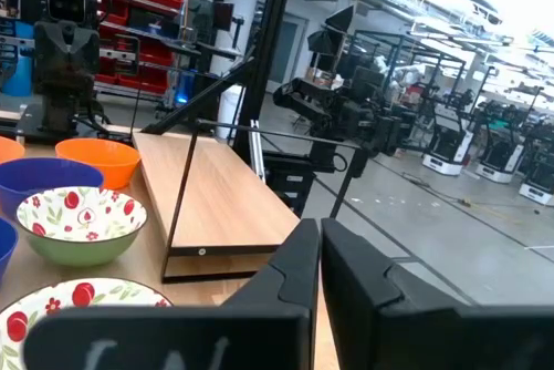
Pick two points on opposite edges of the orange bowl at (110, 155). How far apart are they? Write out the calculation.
True size ≈ 12.4 cm
Edges: (64, 141), (132, 174)
Size in the image = √((132 - 64)² + (174 - 141)²) = 76 px
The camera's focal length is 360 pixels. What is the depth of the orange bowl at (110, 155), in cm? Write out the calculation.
Distance = focal length × true size / size in the image = 360 × 12.4 / 76 = 58.7 cm
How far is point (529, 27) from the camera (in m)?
3.75
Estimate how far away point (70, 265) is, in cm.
34.4
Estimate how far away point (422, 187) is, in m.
3.82
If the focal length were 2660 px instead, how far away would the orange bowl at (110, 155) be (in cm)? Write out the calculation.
Distance = focal length × true size / size in the image = 2660 × 12.4 / 76 = 434.0 cm
